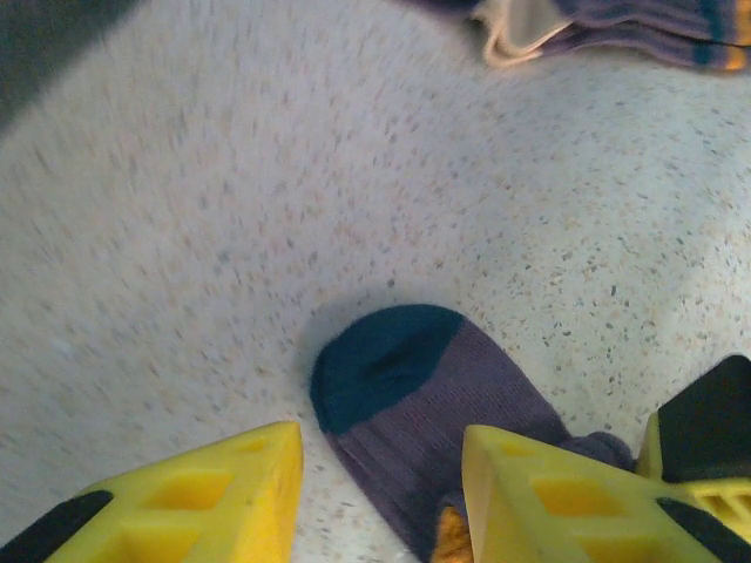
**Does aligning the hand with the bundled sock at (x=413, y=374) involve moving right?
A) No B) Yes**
B

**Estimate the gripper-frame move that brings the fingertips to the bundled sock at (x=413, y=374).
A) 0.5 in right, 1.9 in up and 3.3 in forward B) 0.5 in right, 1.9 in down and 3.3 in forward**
B

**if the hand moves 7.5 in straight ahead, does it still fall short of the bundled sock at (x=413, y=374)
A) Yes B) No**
B

